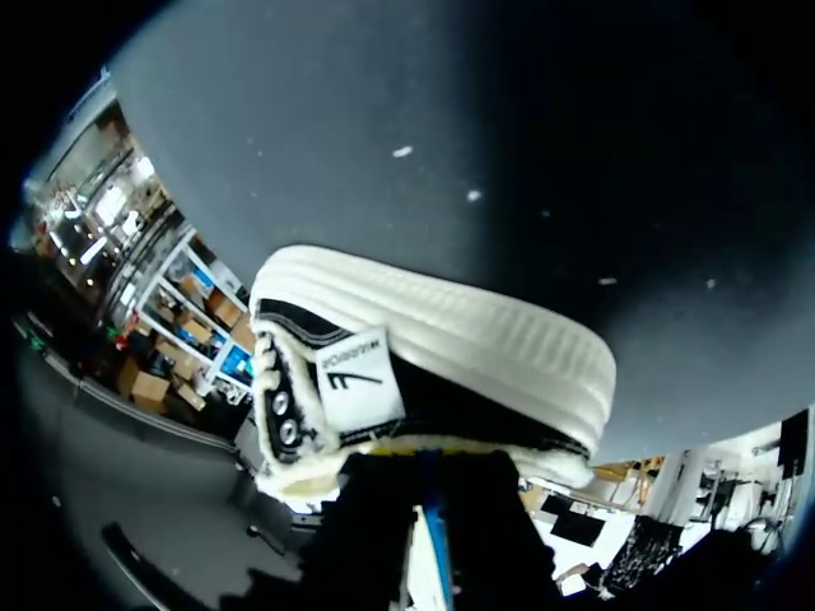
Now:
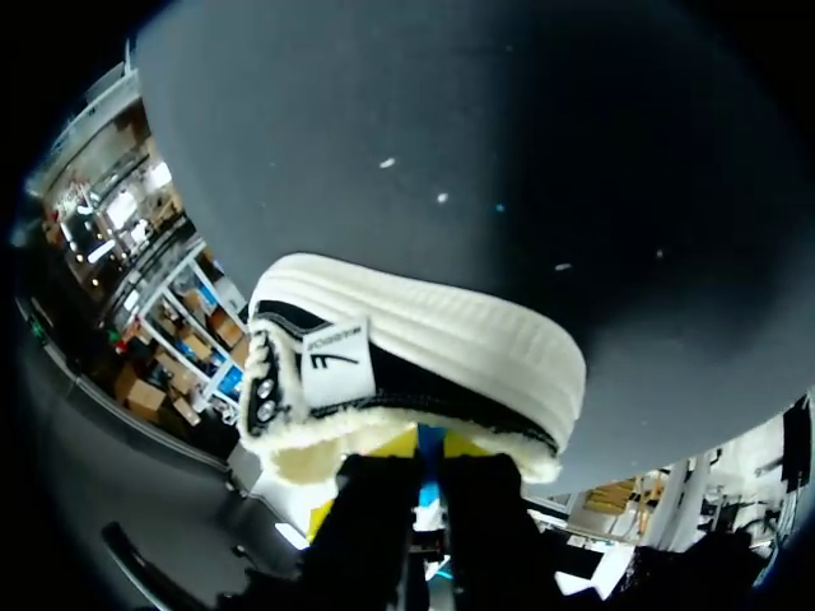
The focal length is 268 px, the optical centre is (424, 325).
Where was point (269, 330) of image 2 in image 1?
[274, 332]
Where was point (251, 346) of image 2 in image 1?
[257, 348]
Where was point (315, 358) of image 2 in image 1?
[332, 377]
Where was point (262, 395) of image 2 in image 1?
[279, 411]
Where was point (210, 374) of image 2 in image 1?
[212, 357]
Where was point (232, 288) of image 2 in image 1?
[227, 270]
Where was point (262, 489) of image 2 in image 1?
hidden
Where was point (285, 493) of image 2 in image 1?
hidden
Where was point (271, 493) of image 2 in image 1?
hidden
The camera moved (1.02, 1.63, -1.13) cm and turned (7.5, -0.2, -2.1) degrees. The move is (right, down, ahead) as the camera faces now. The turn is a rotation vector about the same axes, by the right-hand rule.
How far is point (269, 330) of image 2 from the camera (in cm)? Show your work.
In image 1: (274, 332)
Lens distortion: too large to triangulate
Estimated depth ≈ 15.1 cm
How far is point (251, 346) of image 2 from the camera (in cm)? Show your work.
In image 1: (257, 348)
Lens distortion: too large to triangulate
Estimated depth ≈ 16.1 cm
